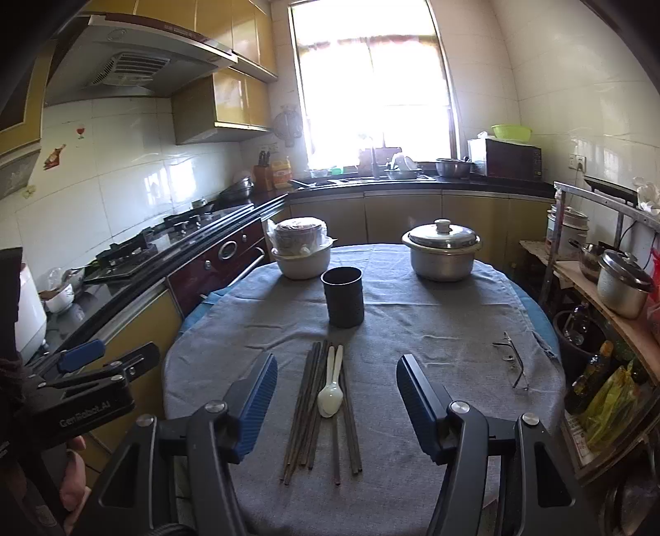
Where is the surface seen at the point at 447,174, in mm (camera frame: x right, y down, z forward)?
(760, -780, 1455)

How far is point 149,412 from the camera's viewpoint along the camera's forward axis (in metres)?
0.454

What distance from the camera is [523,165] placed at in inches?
43.95

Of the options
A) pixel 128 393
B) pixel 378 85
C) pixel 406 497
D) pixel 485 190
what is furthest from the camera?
pixel 378 85

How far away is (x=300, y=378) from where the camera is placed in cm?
40.5

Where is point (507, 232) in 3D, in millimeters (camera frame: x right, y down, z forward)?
(1004, -333, 1193)

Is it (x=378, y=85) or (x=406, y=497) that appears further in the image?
(x=378, y=85)

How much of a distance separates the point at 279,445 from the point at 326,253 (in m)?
0.534

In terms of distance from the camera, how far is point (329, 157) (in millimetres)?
1795

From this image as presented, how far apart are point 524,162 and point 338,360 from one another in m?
1.651

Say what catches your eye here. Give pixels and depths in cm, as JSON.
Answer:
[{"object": "dark round utensil cup", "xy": [343, 297], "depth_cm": 47.5}, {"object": "lidded metal pot", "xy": [442, 252], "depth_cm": 54.7}, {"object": "white spoon", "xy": [330, 398], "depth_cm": 34.4}, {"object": "grey tablecloth", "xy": [433, 330], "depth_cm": 46.5}]

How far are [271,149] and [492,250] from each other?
1.736 meters

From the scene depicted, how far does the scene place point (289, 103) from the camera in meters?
1.540

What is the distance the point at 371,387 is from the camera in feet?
1.215

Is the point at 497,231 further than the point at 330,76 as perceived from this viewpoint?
No

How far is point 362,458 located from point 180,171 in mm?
1591

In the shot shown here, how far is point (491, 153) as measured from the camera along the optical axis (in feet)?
3.766

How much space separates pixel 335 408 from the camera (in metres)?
0.335
